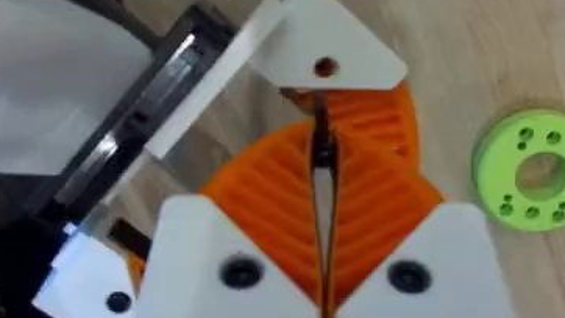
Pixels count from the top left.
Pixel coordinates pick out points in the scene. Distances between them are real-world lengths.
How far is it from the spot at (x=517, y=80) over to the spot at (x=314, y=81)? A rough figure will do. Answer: Roughly 0.22 m.
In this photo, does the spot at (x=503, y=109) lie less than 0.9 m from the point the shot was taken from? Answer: Yes.
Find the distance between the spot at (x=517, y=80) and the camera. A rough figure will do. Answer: Roughly 0.38 m.
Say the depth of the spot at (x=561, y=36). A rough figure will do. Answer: Roughly 0.37 m.
